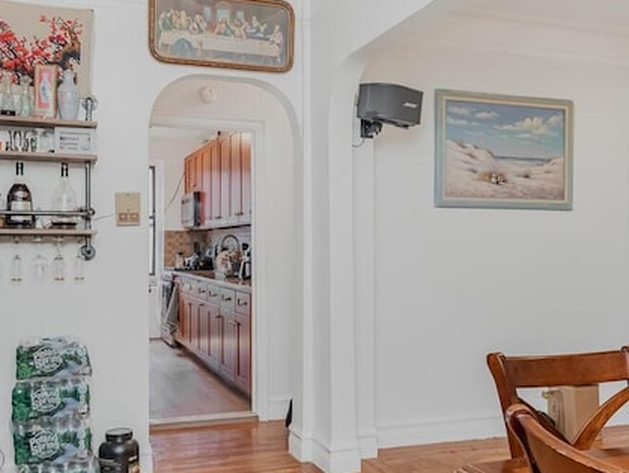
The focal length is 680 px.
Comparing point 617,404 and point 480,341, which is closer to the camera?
point 617,404

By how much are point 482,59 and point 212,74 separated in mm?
1715

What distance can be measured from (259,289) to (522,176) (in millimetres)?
1915

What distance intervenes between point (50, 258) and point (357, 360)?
68.3 inches

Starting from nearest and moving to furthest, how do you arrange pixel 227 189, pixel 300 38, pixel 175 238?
pixel 300 38 → pixel 227 189 → pixel 175 238

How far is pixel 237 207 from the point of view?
589 centimetres

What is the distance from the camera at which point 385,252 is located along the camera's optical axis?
4.05m

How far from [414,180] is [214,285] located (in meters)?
2.51

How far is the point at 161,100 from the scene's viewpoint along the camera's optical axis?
15.4ft

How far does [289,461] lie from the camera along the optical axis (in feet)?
12.4

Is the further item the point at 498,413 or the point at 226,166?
the point at 226,166

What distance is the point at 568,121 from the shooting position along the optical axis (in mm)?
4440

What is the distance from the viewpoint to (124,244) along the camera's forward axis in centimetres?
350

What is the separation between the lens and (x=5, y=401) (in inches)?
130

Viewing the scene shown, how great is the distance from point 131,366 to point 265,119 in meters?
2.09

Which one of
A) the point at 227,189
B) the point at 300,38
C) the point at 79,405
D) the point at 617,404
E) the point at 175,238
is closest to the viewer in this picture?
the point at 617,404

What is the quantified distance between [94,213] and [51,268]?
13.5 inches

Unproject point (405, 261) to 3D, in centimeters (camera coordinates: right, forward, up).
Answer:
(54, 409, -15)

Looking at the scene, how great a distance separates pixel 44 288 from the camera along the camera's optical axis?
3380mm

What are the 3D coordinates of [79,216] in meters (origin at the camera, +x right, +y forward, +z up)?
(-1.16, 3.34, 0.10)

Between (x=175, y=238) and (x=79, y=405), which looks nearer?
(x=79, y=405)

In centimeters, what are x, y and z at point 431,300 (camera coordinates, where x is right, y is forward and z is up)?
(70, 414, -39)

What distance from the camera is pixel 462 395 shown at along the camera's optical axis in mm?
4214
